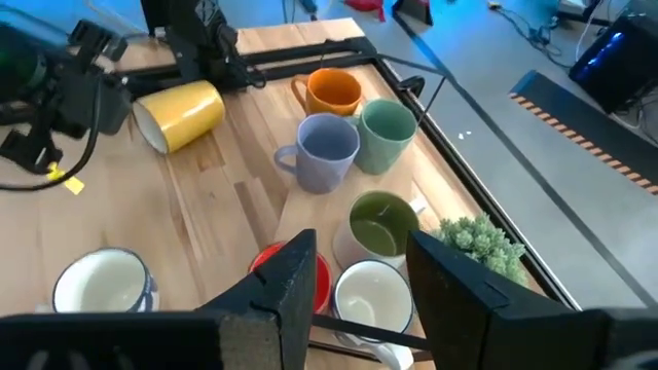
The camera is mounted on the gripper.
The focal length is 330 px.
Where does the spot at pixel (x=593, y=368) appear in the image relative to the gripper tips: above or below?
Below.

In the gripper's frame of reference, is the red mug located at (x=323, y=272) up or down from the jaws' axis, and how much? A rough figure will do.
Down: 155 millimeters.

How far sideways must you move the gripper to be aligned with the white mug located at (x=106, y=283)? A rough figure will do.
Left: 264 millimeters.

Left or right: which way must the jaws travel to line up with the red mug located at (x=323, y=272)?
Left.

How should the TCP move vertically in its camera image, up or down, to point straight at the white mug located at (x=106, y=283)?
Down.

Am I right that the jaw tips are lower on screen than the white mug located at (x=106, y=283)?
No.

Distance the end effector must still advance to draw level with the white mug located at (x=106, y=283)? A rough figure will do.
206 millimeters.

